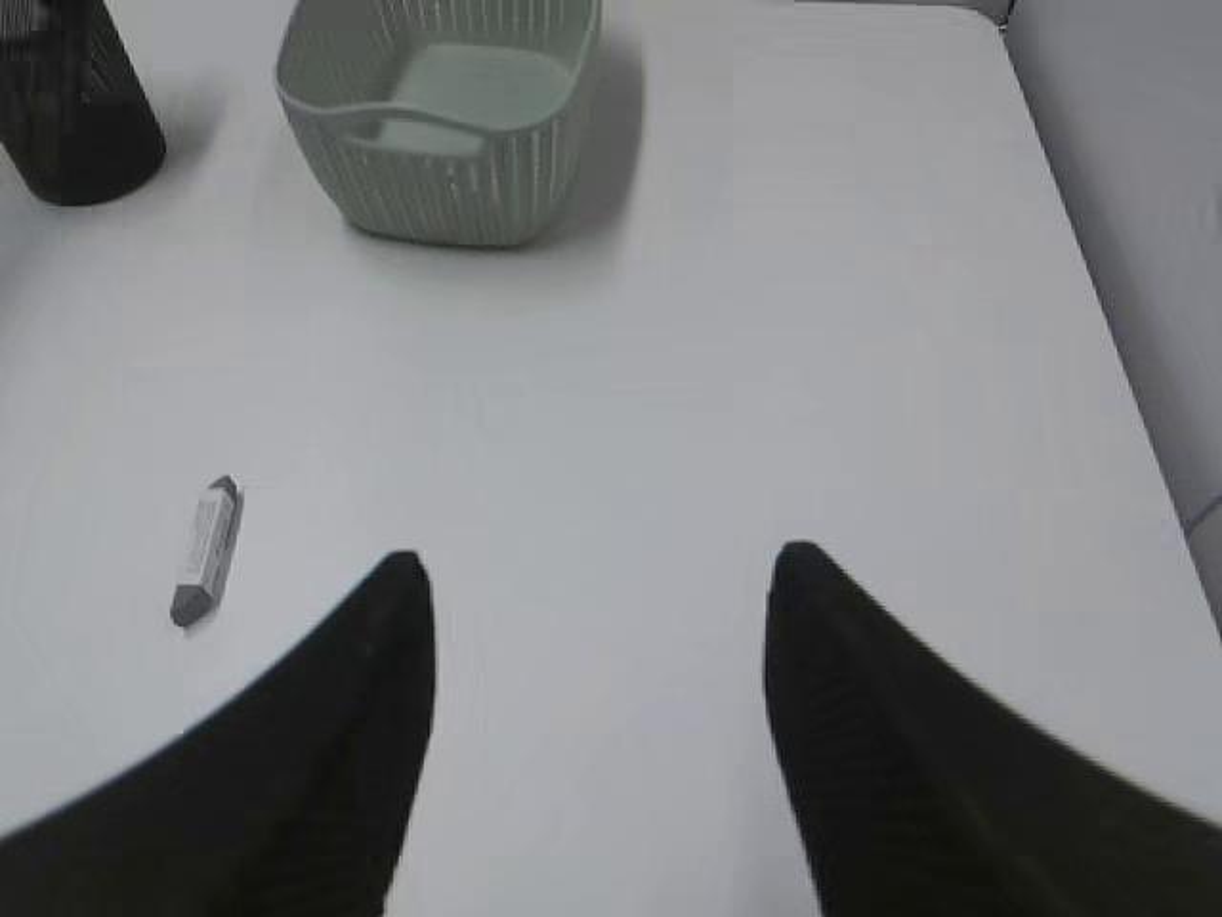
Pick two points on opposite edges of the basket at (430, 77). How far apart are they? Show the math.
True span ≈ 14.0 cm
Opposite edges: (291, 123), (585, 123)
Span in the image = 585 − 291 = 294 px
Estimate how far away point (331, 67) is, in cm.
50.8
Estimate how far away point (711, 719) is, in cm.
37.1
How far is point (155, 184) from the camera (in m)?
0.527
